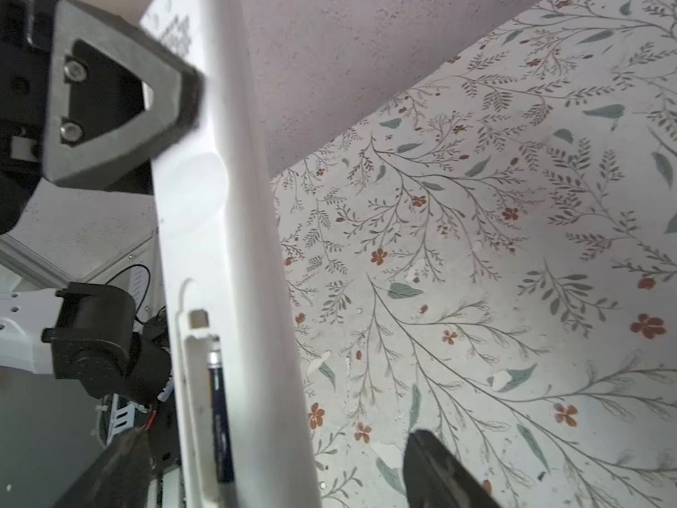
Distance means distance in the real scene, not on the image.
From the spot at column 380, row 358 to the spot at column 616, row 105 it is 0.319 meters.
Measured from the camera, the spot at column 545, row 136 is 0.414 meters away.
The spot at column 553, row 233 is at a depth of 0.353 meters.
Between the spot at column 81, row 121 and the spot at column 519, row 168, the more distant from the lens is the spot at column 519, row 168.
